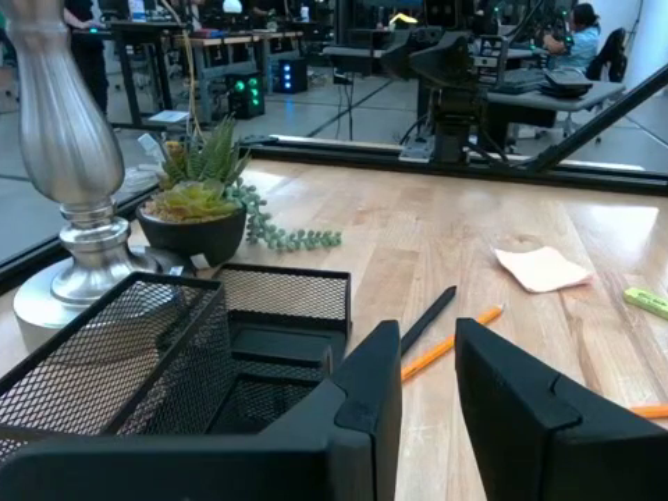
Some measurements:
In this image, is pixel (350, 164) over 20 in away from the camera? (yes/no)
Yes.
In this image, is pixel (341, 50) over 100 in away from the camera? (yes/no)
No.
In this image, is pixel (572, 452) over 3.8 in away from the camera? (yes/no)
No.
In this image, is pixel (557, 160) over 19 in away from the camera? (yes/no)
Yes.
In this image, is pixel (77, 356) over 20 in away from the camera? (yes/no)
No.
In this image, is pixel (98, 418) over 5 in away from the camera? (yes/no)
Yes.
